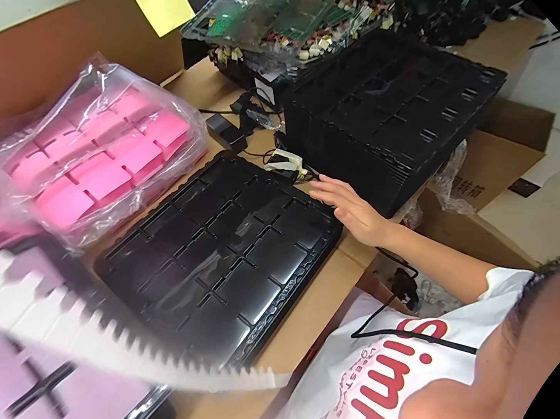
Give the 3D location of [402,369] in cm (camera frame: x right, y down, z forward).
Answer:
(13.0, 17.1, 27.5)

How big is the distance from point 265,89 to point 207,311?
613 millimetres

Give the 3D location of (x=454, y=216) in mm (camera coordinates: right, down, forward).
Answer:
(587, 23, 871)

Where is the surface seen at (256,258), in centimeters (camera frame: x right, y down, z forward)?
(-4.4, 9.2, 48.5)

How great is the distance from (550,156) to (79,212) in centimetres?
166.9

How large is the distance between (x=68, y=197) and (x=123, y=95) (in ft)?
0.884

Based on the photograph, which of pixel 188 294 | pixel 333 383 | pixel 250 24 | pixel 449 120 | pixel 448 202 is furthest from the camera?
pixel 448 202

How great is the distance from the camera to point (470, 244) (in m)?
0.989

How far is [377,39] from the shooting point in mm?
648

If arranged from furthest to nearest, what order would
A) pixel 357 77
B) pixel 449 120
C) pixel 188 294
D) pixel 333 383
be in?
pixel 357 77
pixel 449 120
pixel 188 294
pixel 333 383

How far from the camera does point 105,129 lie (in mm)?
564

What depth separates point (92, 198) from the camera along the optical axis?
1.628 ft

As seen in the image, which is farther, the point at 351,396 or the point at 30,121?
the point at 30,121

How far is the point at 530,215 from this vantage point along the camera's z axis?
55.60 inches

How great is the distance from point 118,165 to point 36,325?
1.473 feet

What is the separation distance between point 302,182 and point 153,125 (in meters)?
0.366

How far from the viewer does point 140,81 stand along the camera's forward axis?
57.1 cm

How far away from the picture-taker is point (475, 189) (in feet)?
3.977

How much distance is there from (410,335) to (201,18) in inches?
35.22

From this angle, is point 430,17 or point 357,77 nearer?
point 357,77

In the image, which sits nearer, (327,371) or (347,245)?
(327,371)

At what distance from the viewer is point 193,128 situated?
61.1 cm

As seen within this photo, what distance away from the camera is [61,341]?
166 millimetres
